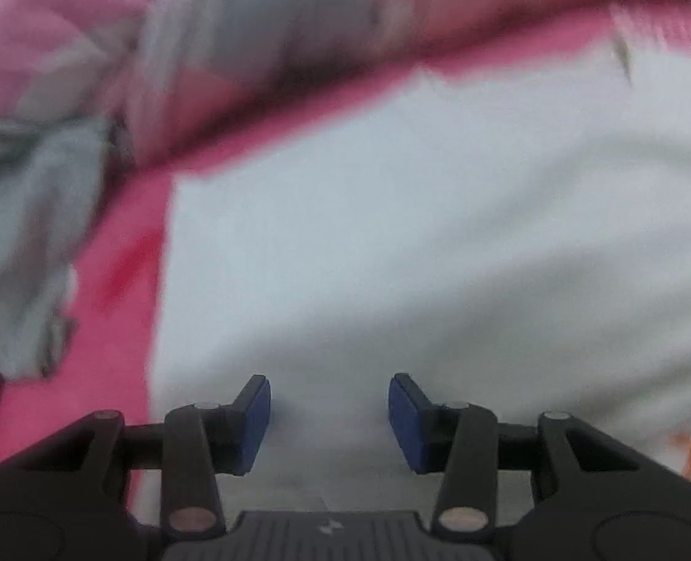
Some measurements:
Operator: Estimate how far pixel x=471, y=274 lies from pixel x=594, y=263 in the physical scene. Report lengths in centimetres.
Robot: Estimated: 4.8 cm.
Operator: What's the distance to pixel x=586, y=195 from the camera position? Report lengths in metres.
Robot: Depth: 0.173 m.
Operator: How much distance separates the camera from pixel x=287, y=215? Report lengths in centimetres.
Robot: Around 23.1 cm.
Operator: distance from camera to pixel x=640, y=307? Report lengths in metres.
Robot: It's 0.136 m away.
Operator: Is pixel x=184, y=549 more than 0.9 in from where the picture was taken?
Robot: Yes.
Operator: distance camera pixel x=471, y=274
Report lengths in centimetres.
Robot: The depth is 17.0 cm.
